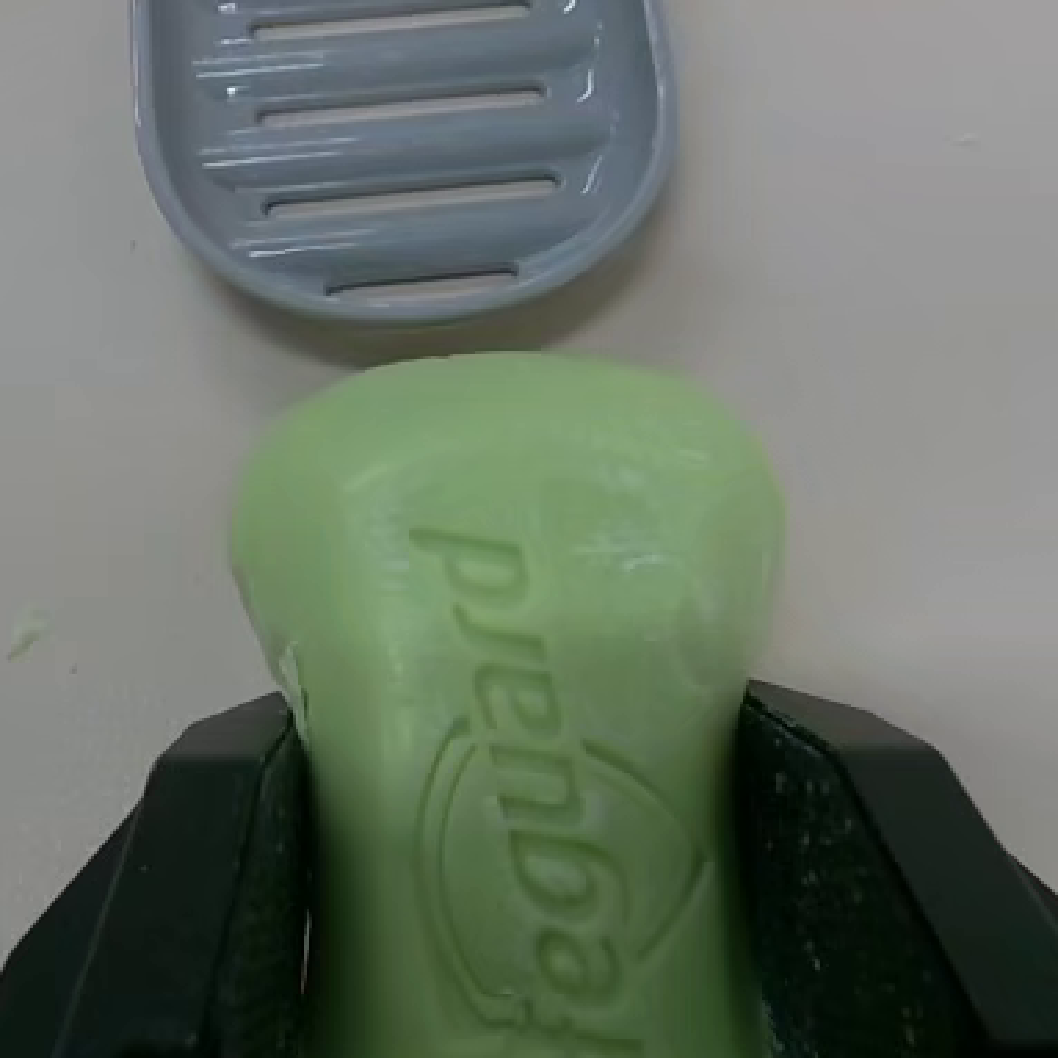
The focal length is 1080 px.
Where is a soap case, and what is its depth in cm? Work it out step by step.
Position in the image: (382, 150)
Opposite edges: (142, 151), (672, 151)
Size in the image = 672 - 142 = 530 px
True size: about 5.6 cm
Distance from the camera = focal length * true size / size in the image = 1080 * 5.6 / 530 = 11.4 cm
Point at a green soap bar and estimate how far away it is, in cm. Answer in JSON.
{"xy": [504, 559], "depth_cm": 8.5}
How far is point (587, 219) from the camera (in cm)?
11.0
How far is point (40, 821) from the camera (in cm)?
9.8
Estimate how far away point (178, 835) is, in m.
0.069
